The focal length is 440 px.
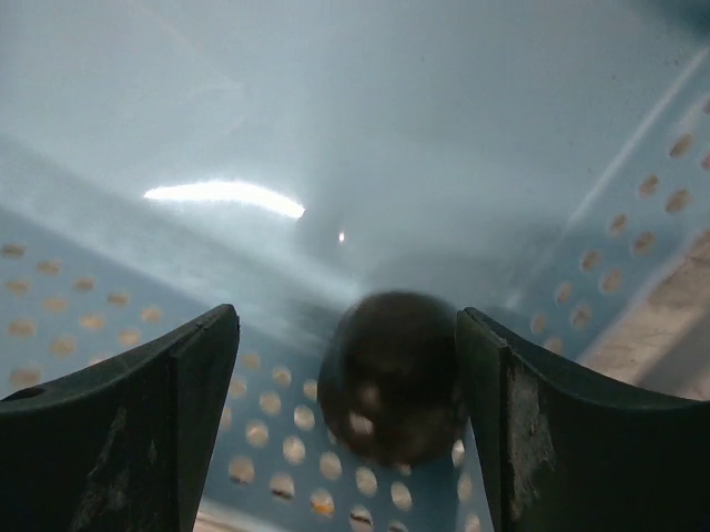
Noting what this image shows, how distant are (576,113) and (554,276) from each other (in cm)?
6.2

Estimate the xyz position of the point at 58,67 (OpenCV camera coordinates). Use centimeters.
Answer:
(-11.4, -7.3, 16.1)

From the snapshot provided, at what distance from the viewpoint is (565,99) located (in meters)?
0.148

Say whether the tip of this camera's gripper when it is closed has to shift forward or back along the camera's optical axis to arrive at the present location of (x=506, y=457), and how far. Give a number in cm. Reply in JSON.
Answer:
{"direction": "back", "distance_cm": 4.7}

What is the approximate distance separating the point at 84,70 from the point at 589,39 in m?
0.178

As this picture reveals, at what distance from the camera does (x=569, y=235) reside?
167 millimetres

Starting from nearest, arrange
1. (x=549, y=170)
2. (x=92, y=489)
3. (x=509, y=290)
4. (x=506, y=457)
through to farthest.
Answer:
(x=92, y=489), (x=506, y=457), (x=549, y=170), (x=509, y=290)

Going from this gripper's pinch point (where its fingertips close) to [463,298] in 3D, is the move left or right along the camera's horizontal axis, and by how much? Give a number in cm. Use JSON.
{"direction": "right", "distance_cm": 4.5}

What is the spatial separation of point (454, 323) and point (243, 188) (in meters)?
0.096

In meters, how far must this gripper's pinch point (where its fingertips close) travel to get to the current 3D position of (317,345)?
0.055

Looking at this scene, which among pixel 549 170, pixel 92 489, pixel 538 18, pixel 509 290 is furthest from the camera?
pixel 509 290

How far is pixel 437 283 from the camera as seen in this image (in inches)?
7.13

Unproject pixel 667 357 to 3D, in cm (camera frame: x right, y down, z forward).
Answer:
(13.1, 4.1, 18.5)

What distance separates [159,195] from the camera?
0.583 feet

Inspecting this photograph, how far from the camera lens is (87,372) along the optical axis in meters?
0.085

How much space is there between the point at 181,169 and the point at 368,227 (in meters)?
0.078

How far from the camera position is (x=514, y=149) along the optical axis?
15.7 cm

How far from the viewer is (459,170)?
0.530ft

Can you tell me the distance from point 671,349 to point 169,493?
195mm

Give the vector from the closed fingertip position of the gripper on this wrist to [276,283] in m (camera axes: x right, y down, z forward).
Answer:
(-0.034, -0.008, 0.039)

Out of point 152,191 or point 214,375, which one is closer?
point 214,375

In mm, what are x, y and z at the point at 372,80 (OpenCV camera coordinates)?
(3, -64, 152)

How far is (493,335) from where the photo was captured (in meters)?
0.114

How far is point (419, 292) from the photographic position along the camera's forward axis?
0.184m

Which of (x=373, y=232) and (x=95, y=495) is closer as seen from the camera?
(x=95, y=495)

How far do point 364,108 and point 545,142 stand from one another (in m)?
0.066
